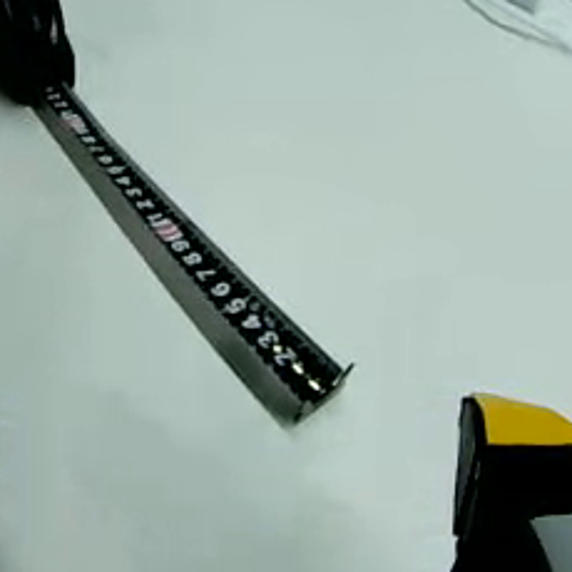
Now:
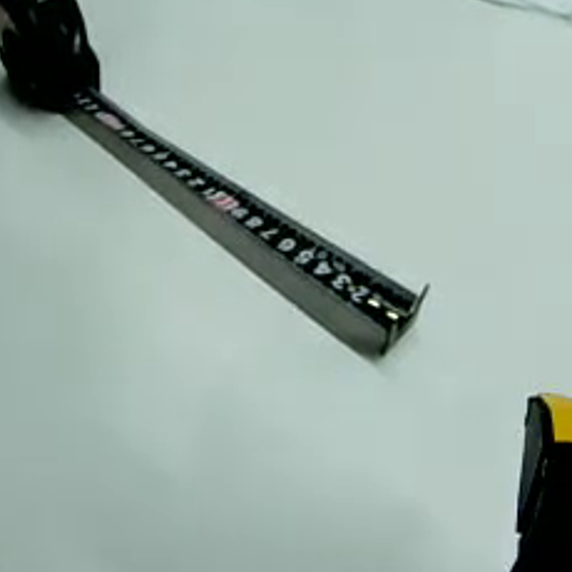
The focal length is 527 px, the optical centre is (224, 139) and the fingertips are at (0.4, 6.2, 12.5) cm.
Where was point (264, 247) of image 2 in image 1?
[198, 288]
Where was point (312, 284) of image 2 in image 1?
[236, 338]
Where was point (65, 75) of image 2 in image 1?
[40, 67]
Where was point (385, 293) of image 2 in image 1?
[311, 360]
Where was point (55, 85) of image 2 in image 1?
[28, 77]
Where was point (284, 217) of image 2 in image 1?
[225, 258]
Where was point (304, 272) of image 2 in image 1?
[231, 324]
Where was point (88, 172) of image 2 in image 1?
[45, 175]
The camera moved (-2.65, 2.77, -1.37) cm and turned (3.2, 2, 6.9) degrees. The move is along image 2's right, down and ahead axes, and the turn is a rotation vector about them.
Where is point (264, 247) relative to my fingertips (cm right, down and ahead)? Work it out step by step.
Match in image 1: (198, 288)
Lens distortion: small
With the camera's turn undone = (198, 288) rotated by (-3.2, -2, -6.9) degrees = (199, 324)
Shift in y = 324 - 247 = 77 px
Pixels from centre = 324 - 139 = 185 px
Depth = (focal length * move down - pixels from centre * move ahead) / shift = (527 * 2.77 - 185 * (-1.37)) / 77 = (1459.79 - (-253.45)) / 77 = 1713.24 / 77 = 22.2 cm
Right of the camera = (x - centre x) * depth / focal length = (264 - 224) * 22.2 / 527 = 1.7 cm
Down from the camera = (y - centre y) * depth / focal length = (247 - 139) * 22.2 / 527 = 4.5 cm
Offset = (right, down, depth) - fingertips = (1.7, 4.5, 22.2) - (0.4, 6.2, 12.5) = (1.3, -1.7, 9.7) cm
Between the fingers? no
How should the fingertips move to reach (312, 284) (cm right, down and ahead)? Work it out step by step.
Match in image 1: (236, 338)
Lens distortion: small
With the camera's turn undone = (236, 338) rotated by (-3.2, -2, -6.9) degrees = (244, 370)
Shift in y = 370 - 284 = 86 px
Pixels from centre = 370 - 139 = 231 px
Depth = (focal length * move down - pixels from centre * move ahead) / shift = (527 * 2.77 - 231 * (-1.37)) / 86 = (1459.79 - (-316.47)) / 86 = 1776.26 / 86 = 20.7 cm
Right of the camera ~ 3.6 cm
Down from the camera ~ 5.9 cm
Offset = (right, down, depth) - fingertips = (3.6, 5.9, 20.7) - (0.4, 6.2, 12.5) = (3.2, -0.3, 8.2) cm
Between the fingers? no
